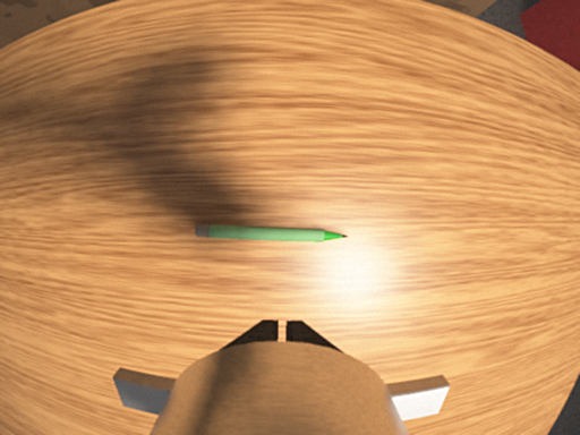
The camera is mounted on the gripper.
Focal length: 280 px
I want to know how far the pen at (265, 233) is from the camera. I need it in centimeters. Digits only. 18.1
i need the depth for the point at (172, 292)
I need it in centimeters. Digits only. 19.1
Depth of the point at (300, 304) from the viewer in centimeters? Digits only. 19.6
